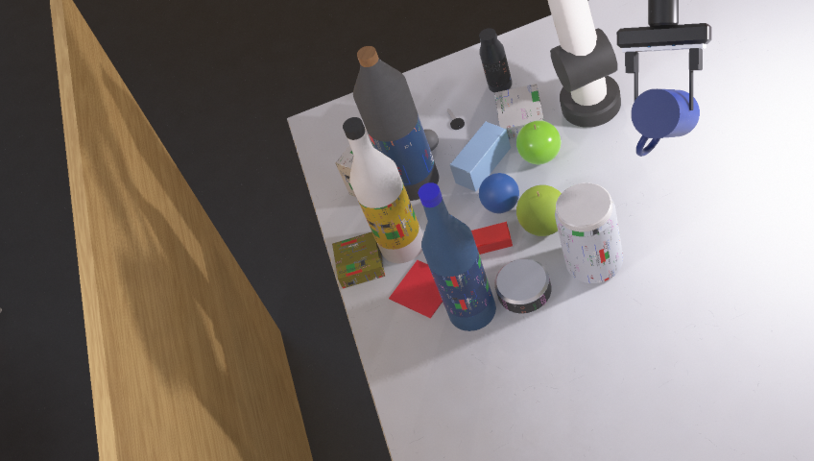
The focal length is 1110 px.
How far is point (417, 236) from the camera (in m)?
1.803
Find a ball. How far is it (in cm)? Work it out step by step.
Location: (498, 193)
Endpoints: (479, 193), (518, 193)
Apparent span = 518 − 479 = 39 px
Actual span ≈ 6.4 cm
Distance = focal length × actual span ÷ apparent span = 1110 × 6.4 ÷ 39 = 182.2 cm
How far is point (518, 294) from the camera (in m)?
1.691
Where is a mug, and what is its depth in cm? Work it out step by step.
Location: (662, 116)
Endpoints: (648, 90), (671, 137)
Apparent span = √((671 − 648)² + (137 − 90)²) = 52 px
Actual span ≈ 7.0 cm
Distance = focal length × actual span ÷ apparent span = 1110 × 7.0 ÷ 52 = 149.4 cm
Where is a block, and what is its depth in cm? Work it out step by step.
Location: (480, 156)
Endpoints: (458, 183), (503, 128)
Apparent span = √((503 − 458)² + (183 − 128)²) = 71 px
Actual span ≈ 12.1 cm
Distance = focal length × actual span ÷ apparent span = 1110 × 12.1 ÷ 71 = 189.2 cm
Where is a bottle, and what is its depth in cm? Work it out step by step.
Location: (382, 197)
Endpoints: (357, 198), (402, 180)
Apparent span = √((402 − 357)² + (198 − 180)²) = 48 px
Actual span ≈ 7.4 cm
Distance = focal length × actual span ÷ apparent span = 1110 × 7.4 ÷ 48 = 171.1 cm
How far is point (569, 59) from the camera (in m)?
1.806
